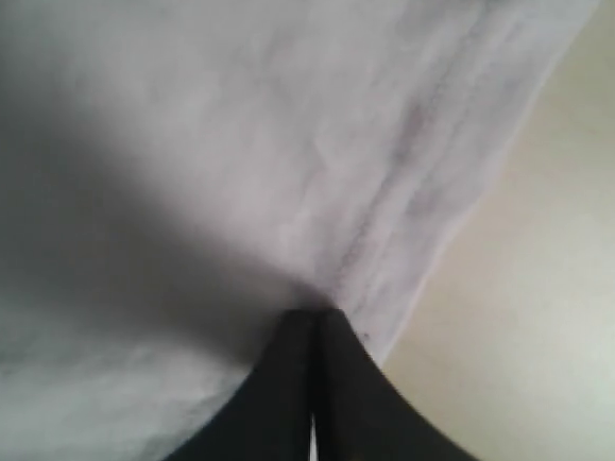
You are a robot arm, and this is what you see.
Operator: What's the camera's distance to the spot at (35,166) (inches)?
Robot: 3.9 in
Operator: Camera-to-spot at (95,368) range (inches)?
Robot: 4.7 in
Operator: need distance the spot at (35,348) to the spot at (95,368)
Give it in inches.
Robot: 0.5 in
